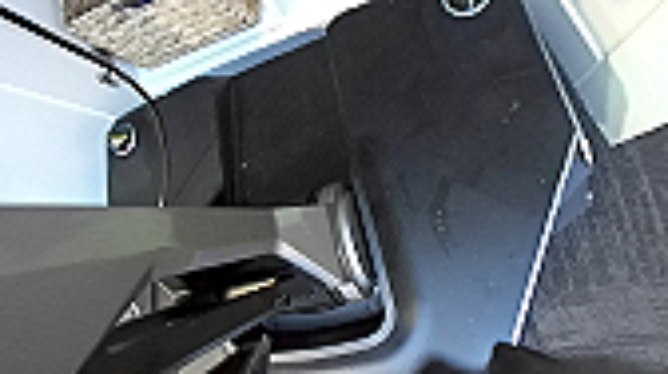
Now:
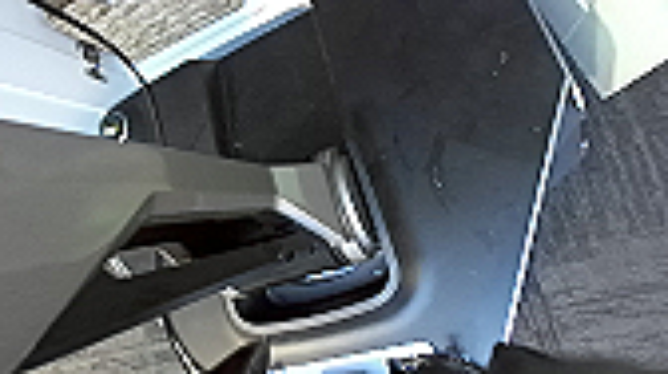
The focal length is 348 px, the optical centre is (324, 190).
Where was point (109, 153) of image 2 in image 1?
[116, 221]
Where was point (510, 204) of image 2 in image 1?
[512, 256]
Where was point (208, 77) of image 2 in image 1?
[218, 94]
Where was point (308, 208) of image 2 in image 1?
[308, 252]
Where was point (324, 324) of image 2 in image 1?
[316, 359]
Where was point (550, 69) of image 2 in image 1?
[560, 122]
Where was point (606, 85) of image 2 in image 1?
[614, 133]
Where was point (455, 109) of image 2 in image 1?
[462, 153]
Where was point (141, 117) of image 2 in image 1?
[148, 128]
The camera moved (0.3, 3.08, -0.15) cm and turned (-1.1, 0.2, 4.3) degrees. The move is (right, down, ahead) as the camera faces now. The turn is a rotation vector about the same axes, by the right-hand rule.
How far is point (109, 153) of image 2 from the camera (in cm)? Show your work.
Match in image 1: (116, 221)
Lens distortion: small
Without the rotation = (116, 221) rotated by (1.1, -0.2, -4.3) degrees = (117, 230)
Parallax in y = 230 − 153 = 77 px
Pixels from centre = 230 − 190 = 40 px
Depth = (focal length × move down − pixels from centre × move ahead) / parallax = (348 × 3.08 − 40 × (-0.15)) / 77 = (1071.84 − (-6)) / 77 = 1077.84 / 77 = 14.0 cm
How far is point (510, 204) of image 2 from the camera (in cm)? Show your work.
Match in image 1: (512, 256)
Lens distortion: small
Without the rotation = (512, 256) rotated by (1.1, -0.2, -4.3) degrees = (514, 235)
Parallax in y = 235 − 204 = 31 px
Pixels from centre = 235 − 190 = 45 px
Depth = (focal length × move down − pixels from centre × move ahead) / parallax = (348 × 3.08 − 45 × (-0.15)) / 31 = (1071.84 − (-6.75)) / 31 = 1078.59 / 31 = 34.8 cm
